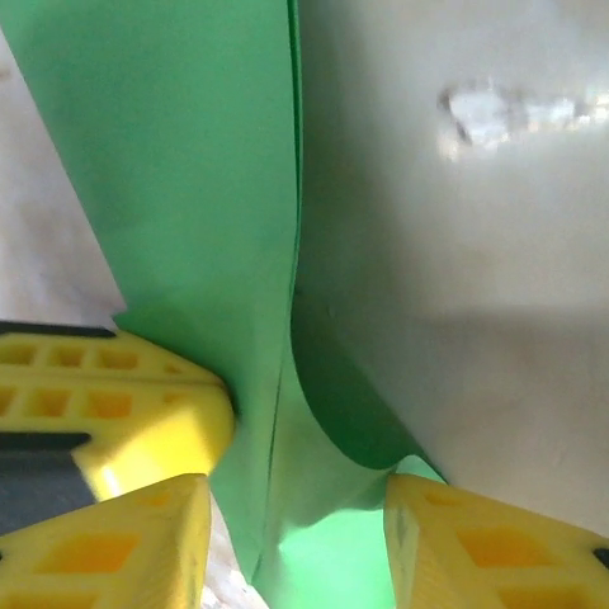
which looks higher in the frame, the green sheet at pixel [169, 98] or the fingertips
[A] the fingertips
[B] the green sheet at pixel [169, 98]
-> [B]
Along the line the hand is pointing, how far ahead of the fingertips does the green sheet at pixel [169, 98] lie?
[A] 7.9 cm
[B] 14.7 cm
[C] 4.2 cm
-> [C]
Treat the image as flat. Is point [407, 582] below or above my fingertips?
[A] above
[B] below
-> [B]
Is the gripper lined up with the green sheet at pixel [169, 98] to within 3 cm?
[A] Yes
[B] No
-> [B]
